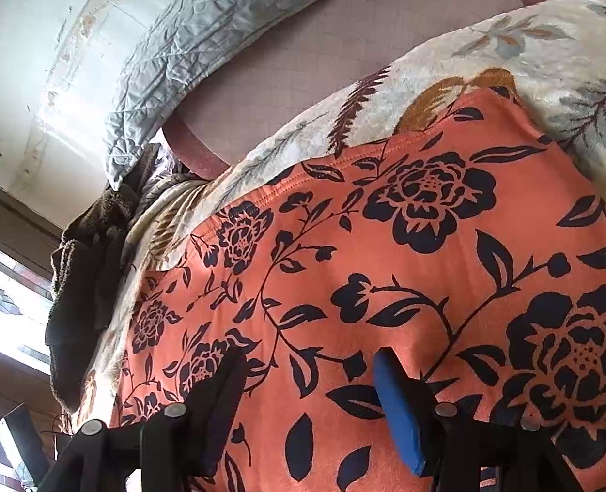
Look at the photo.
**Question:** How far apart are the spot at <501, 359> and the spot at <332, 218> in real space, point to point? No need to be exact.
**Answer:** 136 mm

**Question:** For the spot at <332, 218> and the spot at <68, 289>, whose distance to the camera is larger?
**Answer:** The spot at <68, 289>

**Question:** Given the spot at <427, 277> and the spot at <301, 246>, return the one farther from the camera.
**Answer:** The spot at <301, 246>

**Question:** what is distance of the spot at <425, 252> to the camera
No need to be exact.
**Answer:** 138 mm

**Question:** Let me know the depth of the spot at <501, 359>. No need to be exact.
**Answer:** 92 mm

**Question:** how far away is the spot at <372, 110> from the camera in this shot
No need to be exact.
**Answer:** 297 mm

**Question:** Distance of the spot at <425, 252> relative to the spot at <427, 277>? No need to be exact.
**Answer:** 14 mm

